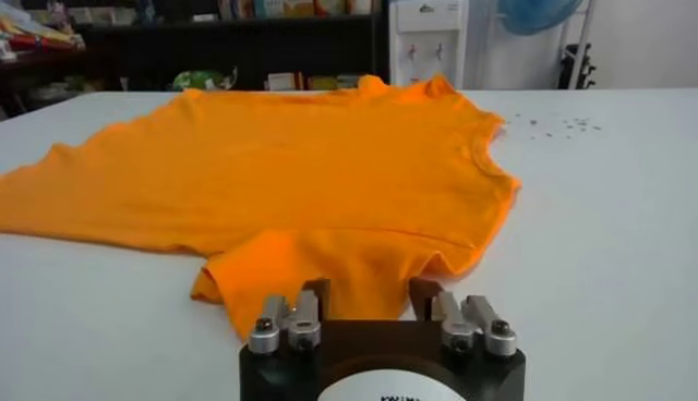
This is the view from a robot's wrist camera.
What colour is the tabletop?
White
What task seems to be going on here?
The gripper seems to be folding or straightening a T-shirt on a table.
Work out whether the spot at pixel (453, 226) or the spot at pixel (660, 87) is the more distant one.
The spot at pixel (660, 87) sits farther back.
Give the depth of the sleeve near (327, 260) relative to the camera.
I'd say 26.1 centimeters.
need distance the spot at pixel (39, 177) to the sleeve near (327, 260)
They're about 37.6 centimeters apart.
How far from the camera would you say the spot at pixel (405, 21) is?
Roughly 136.6 centimeters from the viewpoint.
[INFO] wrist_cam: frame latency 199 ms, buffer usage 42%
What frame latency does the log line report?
199 ms
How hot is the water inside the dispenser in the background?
The photo can't show the water's temperature, so I can't tell.
